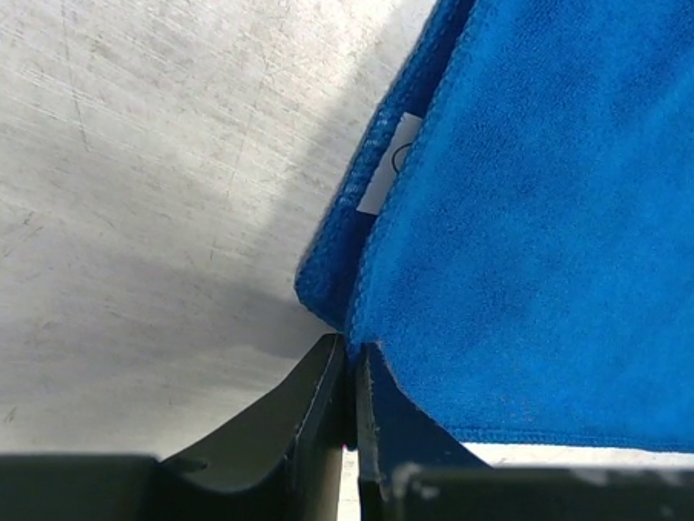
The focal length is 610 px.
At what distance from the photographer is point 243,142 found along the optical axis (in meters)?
0.13

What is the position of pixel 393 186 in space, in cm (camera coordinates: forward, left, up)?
(14.2, -1.1, 1.7)

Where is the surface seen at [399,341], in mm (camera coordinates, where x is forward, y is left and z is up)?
(165, -15, -22)

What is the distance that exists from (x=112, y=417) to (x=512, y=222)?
0.371 ft

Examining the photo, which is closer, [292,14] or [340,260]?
[292,14]

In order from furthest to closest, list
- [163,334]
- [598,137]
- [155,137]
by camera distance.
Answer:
[598,137]
[163,334]
[155,137]

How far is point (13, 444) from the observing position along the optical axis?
0.13 metres

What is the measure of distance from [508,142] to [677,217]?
3.49 inches

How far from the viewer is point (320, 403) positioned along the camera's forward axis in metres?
0.10

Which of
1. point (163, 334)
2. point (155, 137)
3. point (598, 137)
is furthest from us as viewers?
point (598, 137)

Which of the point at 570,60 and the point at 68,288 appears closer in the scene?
the point at 68,288

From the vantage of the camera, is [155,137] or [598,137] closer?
[155,137]

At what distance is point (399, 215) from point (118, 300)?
6.5 centimetres

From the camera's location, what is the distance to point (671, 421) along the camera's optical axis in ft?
0.89

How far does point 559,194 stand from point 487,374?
0.06 m

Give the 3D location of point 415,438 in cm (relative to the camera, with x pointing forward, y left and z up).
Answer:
(8.3, -1.0, -2.5)

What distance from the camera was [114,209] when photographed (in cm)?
12.0

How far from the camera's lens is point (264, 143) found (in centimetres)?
12.8

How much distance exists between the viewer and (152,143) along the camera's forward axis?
0.386 feet

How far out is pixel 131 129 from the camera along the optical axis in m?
0.12

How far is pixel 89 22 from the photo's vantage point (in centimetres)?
10.4

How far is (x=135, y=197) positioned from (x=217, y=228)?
0.72 inches

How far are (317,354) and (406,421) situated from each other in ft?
0.13
